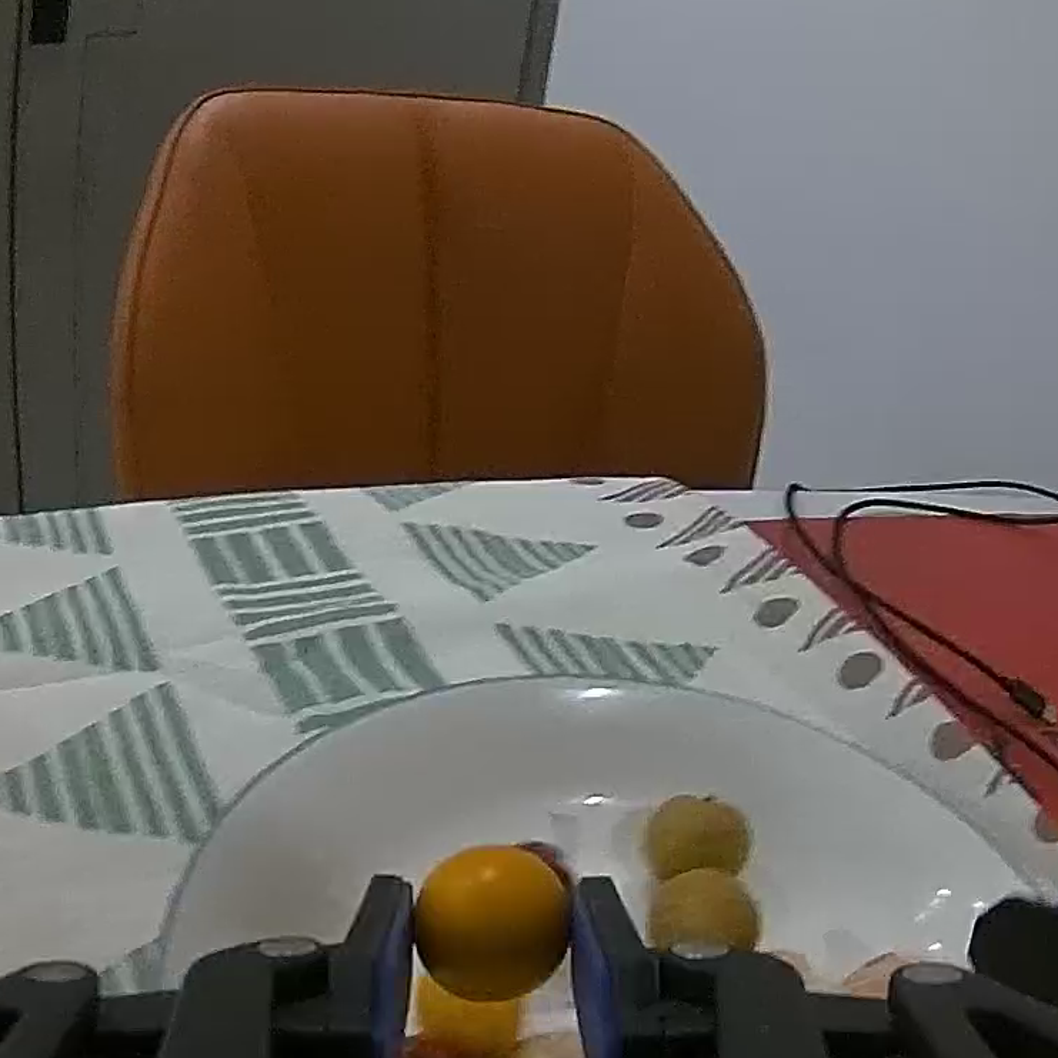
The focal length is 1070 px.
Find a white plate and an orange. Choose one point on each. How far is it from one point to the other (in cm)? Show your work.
White plate: pixel (861, 867), depth ≈ 26.5 cm
Orange: pixel (489, 911), depth ≈ 13.7 cm
Offset in the image plane ≈ 10.0 cm
Depth offset = 26.5 − 13.7 = 12.8 cm
Distance = √(offset in the image plane² + depth offset²) = √(10.0² + 12.8²) = 16.2 cm
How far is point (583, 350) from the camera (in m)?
0.746
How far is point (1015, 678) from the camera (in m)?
0.416
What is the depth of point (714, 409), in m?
0.751
